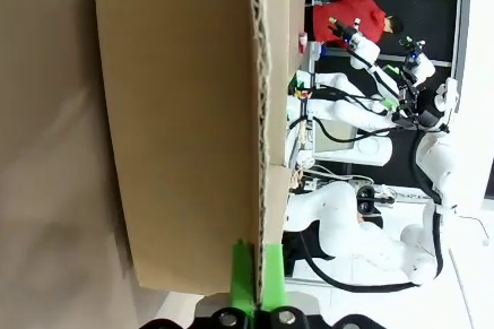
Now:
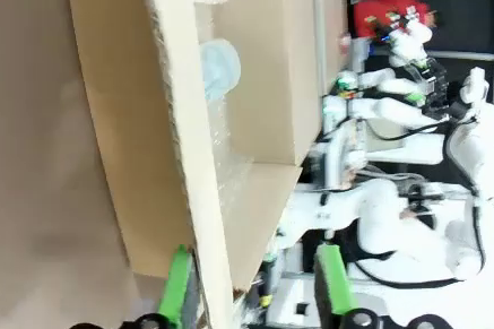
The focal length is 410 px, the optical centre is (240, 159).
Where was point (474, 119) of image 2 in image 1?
[443, 127]
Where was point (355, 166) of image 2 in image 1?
[303, 166]
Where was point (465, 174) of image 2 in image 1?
[431, 182]
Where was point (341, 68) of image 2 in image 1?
[297, 67]
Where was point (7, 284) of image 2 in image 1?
[2, 320]
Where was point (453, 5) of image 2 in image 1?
[412, 10]
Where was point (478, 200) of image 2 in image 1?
[441, 208]
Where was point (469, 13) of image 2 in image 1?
[427, 19]
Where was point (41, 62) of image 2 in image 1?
[48, 45]
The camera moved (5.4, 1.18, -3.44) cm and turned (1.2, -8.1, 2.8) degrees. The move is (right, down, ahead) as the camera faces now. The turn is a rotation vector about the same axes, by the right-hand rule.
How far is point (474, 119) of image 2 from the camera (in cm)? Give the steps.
Same point in image 1: (443, 127)
Lens distortion: too large to triangulate
Depth: about 88.8 cm
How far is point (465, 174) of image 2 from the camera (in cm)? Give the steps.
Same point in image 1: (431, 182)
Lens distortion: too large to triangulate
Depth: about 92.5 cm
